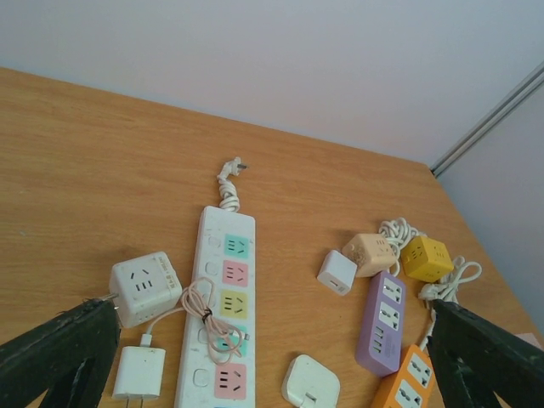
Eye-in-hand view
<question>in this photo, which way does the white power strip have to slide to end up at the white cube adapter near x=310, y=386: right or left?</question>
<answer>Right</answer>
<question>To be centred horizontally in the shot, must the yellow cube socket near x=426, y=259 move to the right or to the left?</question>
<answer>Left</answer>
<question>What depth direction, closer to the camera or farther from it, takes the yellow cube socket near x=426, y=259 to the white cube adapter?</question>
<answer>Closer</answer>
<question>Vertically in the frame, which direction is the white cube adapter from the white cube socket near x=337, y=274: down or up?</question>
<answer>Down</answer>
